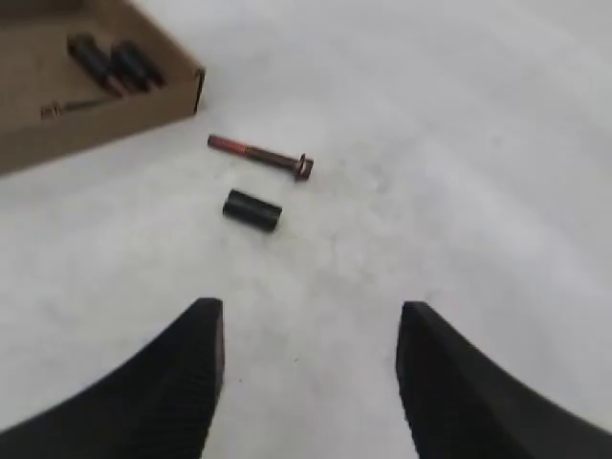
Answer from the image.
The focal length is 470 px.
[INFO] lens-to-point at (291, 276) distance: 27.7 centimetres
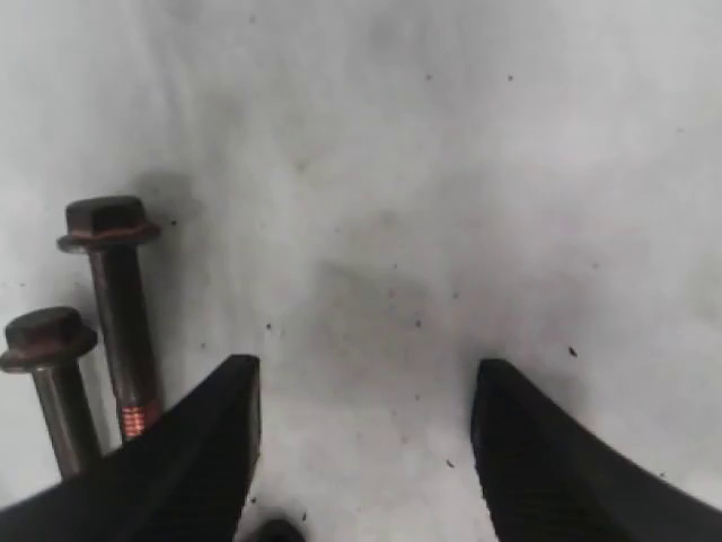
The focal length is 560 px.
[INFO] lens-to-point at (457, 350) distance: 13.4 centimetres
